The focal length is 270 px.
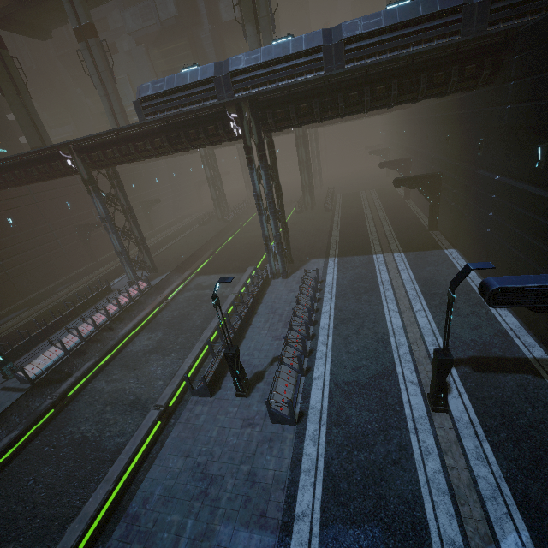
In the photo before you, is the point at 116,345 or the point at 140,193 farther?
the point at 140,193

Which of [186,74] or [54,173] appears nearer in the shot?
[186,74]

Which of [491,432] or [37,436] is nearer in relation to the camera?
[491,432]

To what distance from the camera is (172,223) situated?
156 feet

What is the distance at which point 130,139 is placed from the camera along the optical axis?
18391mm

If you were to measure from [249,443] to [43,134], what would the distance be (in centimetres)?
3453

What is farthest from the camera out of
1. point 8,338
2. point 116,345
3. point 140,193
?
point 140,193

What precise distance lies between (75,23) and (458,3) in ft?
104

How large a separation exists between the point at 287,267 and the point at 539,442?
17.2 meters

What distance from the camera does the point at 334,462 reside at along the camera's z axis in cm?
891

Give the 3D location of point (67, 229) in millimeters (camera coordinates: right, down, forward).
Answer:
(-24244, -5170, 32125)

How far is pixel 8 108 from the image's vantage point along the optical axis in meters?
38.5

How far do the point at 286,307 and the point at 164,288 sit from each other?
44.0ft

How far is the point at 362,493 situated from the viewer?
26.3 feet

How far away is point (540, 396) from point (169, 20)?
4711 centimetres

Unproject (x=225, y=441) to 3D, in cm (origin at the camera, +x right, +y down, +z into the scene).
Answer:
(-181, 626, 1024)

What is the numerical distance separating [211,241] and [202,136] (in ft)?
61.3

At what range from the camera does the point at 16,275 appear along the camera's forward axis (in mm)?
27078

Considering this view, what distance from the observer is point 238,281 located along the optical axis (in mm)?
24859

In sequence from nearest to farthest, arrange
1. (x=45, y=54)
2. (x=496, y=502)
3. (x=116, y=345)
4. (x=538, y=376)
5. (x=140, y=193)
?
1. (x=496, y=502)
2. (x=538, y=376)
3. (x=116, y=345)
4. (x=140, y=193)
5. (x=45, y=54)

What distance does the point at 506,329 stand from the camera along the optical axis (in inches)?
498

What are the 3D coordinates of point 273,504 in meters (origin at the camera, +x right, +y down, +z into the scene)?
(-0.01, 6.89, 8.18)

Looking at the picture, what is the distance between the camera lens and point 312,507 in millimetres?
7953
